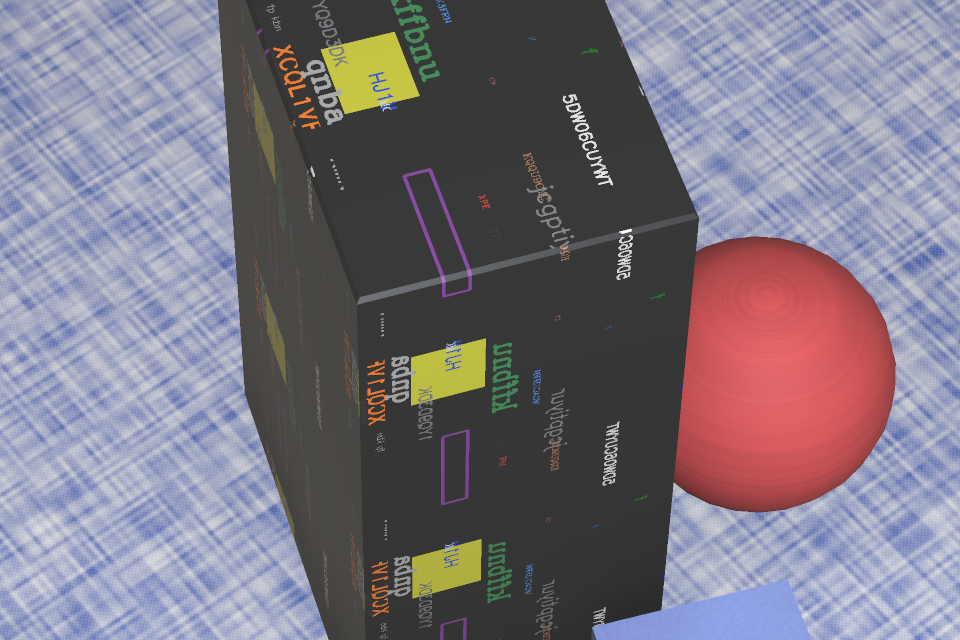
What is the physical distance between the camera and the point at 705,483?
792 mm

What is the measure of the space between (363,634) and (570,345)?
92 mm

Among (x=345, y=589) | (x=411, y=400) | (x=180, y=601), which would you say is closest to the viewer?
(x=411, y=400)

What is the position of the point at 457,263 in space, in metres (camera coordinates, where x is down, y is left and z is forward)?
(-0.010, 0.004, 0.659)

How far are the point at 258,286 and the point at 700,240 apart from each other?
12.9 cm

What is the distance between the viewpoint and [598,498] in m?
0.731

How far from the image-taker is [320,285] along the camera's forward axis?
2.263 ft

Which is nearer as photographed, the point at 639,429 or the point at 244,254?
the point at 639,429

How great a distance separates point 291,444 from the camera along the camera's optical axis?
0.781 metres

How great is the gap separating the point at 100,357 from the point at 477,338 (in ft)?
0.607

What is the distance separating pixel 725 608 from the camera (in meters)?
0.761

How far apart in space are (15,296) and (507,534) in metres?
0.165

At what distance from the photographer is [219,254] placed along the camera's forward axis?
2.812 feet

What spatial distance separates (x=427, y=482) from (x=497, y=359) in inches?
1.43

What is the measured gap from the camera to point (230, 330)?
0.846 m

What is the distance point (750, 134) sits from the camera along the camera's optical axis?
878mm

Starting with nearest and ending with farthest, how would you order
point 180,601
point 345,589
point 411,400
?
point 411,400 → point 345,589 → point 180,601

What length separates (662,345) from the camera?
695 millimetres

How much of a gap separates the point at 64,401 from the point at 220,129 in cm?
8.0

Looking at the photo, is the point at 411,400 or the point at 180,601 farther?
the point at 180,601

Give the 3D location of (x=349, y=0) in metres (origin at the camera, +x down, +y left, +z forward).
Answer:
(-0.057, 0.023, 0.692)

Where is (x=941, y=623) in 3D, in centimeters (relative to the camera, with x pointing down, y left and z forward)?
(6.3, -9.5, 80.6)
